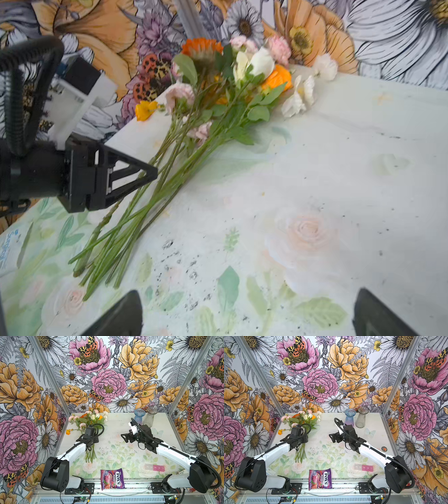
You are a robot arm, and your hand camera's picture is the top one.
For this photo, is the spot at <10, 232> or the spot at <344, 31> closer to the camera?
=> spot at <344, 31>
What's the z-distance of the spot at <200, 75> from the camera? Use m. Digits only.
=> 0.488
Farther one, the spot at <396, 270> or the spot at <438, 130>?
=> spot at <438, 130>
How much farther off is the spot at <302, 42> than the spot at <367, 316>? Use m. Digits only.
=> 0.429
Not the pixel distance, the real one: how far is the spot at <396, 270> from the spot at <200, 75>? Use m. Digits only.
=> 0.457
